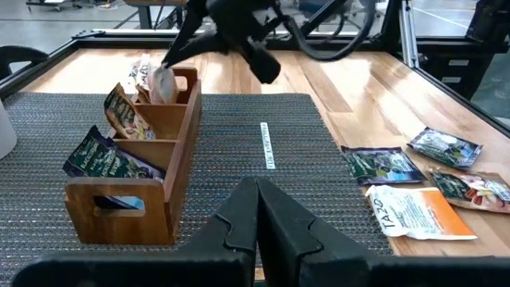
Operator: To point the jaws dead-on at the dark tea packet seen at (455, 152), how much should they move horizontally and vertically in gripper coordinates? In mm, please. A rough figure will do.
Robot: In gripper coordinates, pointing the fingers straight at the dark tea packet seen at (455, 152) calls for a shift of 258 millimetres right and 78 millimetres down.
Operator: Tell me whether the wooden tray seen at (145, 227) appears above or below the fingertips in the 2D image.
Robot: In the 2D image, the wooden tray seen at (145, 227) is below the fingertips.
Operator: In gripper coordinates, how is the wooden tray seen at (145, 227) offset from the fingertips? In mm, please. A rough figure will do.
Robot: Shift 80 millimetres left, 88 millimetres down and 102 millimetres forward.
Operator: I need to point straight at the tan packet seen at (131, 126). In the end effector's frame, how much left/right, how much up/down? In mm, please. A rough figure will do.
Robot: Aligning the claw with the tan packet seen at (131, 126) in the tool frame takes 118 millimetres left and 36 millimetres down.
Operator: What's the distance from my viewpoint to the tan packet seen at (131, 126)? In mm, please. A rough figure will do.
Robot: I'd say 314 millimetres.
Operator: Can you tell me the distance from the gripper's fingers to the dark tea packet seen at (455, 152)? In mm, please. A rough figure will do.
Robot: Approximately 358 millimetres.
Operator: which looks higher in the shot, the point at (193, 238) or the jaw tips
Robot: In the shot, the jaw tips appear higher than the point at (193, 238).
